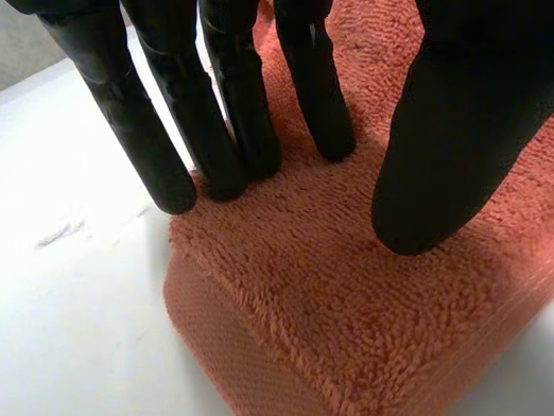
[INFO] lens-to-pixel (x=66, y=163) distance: 28.3cm.
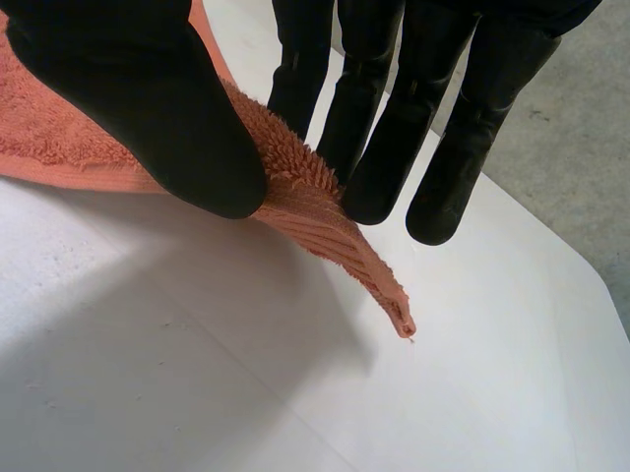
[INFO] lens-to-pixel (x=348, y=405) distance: 16.7cm.
